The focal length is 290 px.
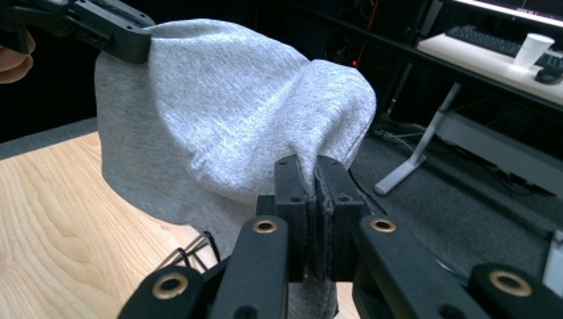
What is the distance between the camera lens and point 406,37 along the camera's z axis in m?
1.65

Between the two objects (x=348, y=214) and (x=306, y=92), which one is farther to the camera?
(x=306, y=92)

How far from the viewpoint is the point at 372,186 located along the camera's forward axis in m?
1.53

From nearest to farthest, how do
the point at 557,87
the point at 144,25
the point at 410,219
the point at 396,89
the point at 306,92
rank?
the point at 306,92 < the point at 144,25 < the point at 557,87 < the point at 410,219 < the point at 396,89

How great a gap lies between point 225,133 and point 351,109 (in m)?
0.07

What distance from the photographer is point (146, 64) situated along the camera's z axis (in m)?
0.18

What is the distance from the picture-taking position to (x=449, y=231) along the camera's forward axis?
1.37 meters

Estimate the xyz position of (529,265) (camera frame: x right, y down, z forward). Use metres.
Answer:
(1.115, 0.476, 1.289)

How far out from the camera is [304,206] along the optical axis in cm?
7.6

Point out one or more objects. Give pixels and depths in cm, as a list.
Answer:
- paper cup [531,49]: 94.0 cm

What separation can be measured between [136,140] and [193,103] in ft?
0.18

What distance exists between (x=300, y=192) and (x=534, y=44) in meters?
1.24

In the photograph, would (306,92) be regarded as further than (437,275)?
Yes

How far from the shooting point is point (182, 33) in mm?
183

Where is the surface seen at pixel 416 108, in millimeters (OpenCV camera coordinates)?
(907, -341, 1928)

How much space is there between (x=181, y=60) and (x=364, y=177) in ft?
4.93

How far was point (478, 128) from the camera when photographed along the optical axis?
1.40 m

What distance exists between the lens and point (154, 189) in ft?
0.67
